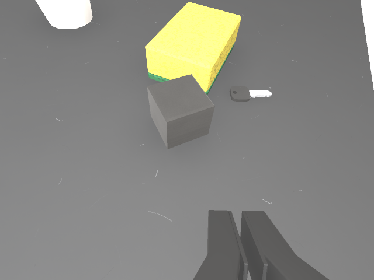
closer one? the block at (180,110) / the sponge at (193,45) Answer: The block
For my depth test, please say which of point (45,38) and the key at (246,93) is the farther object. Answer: Point (45,38)
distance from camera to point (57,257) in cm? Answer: 12.6 cm
